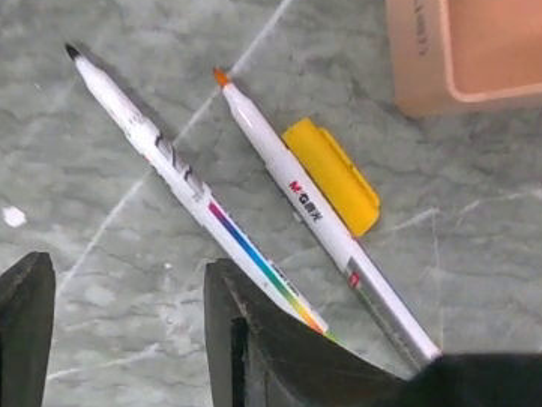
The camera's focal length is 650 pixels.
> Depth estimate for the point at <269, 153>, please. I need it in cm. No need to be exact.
22
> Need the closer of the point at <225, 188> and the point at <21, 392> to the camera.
point at <21, 392>
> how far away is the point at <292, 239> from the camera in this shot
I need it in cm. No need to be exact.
23
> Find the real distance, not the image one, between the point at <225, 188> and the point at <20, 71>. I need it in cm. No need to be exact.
8
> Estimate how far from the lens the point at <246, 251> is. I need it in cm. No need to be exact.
22
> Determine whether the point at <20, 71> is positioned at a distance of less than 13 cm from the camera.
No
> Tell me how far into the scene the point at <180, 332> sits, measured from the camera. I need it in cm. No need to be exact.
22
